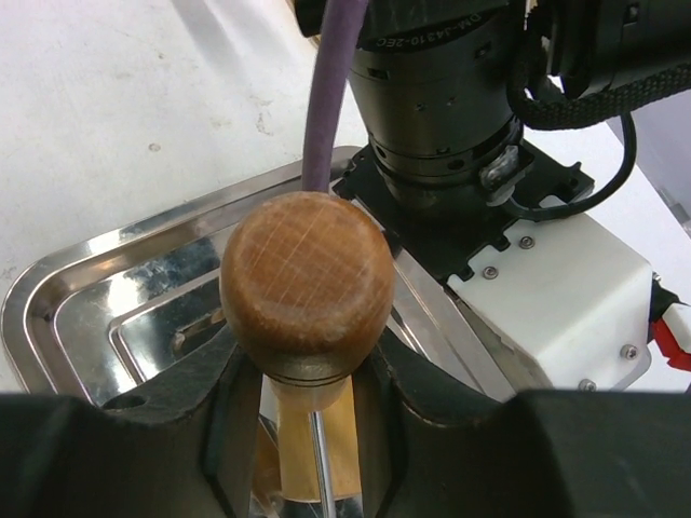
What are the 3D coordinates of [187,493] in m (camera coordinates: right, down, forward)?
(-0.022, 0.032, 0.063)

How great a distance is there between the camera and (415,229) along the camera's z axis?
0.707 ft

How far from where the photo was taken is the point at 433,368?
0.095m

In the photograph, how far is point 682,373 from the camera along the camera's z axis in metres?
0.399

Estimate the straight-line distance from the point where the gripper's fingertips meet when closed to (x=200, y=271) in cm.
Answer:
13.7

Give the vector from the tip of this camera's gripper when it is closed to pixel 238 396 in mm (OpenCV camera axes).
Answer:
(-11, 13, -46)

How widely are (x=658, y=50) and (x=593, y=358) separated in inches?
4.19

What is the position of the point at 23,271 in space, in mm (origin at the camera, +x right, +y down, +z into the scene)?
(-162, 6, 224)

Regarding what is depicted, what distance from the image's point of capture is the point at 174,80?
310mm

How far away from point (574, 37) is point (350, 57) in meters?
0.066

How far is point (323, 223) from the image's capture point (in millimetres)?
71

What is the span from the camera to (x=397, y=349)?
10.5cm

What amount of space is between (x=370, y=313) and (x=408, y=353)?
0.111 feet

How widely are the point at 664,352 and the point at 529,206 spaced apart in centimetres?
7.4

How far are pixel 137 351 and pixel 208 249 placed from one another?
0.071 m

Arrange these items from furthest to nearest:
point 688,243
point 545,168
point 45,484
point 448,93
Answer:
point 688,243 > point 545,168 > point 448,93 > point 45,484

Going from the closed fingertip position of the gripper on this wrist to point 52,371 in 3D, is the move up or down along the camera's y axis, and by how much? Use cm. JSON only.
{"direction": "down", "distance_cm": 3.5}

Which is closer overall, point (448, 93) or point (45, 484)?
point (45, 484)

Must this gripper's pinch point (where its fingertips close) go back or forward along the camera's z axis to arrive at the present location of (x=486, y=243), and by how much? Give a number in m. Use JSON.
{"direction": "forward", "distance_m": 0.056}

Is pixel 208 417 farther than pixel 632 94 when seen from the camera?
No

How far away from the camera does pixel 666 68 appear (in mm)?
129

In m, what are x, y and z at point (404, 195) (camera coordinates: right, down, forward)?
(0.024, -0.027, 0.201)

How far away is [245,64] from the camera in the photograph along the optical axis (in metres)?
0.342

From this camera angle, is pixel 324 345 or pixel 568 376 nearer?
pixel 324 345

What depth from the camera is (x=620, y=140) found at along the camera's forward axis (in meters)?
0.512

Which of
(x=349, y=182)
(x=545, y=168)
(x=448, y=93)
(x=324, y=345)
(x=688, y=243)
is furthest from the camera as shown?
(x=688, y=243)

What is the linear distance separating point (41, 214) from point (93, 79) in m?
0.101
